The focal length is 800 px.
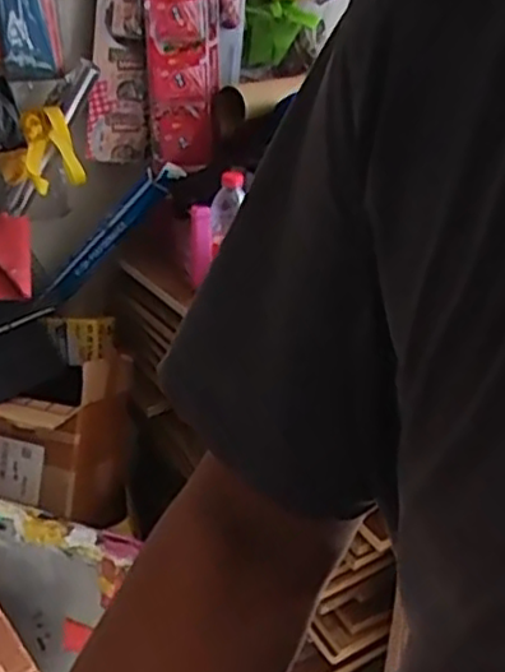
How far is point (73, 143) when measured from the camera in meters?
1.342

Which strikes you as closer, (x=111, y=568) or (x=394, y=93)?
(x=394, y=93)

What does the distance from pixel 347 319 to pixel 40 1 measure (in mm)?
1088

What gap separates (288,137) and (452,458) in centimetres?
16.1

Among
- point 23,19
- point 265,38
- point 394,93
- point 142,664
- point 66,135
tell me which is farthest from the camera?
point 265,38

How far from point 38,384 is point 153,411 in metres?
0.208

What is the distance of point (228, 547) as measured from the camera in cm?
40.9

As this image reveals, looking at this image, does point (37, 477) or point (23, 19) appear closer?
point (23, 19)

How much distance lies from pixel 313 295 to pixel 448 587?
0.387ft

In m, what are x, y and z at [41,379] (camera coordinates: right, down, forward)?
(-0.363, 0.073, 1.395)

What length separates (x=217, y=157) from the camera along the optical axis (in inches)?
55.93

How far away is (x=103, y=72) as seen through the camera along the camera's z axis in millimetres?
1308

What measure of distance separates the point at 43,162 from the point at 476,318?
1.191 metres

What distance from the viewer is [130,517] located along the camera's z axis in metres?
1.408

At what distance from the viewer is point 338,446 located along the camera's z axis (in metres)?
0.371

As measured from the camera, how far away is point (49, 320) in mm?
1361

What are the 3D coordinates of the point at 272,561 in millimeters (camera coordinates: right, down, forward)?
(10, 112, 413)

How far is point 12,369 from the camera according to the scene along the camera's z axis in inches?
52.78

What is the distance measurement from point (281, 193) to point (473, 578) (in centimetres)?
17.6

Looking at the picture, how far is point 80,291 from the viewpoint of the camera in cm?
148.1

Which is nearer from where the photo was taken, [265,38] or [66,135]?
[66,135]

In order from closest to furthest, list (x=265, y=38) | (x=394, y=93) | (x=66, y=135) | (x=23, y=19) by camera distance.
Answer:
1. (x=394, y=93)
2. (x=23, y=19)
3. (x=66, y=135)
4. (x=265, y=38)

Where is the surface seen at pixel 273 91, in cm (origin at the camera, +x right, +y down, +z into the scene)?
(3.6, -42.3, 134.6)
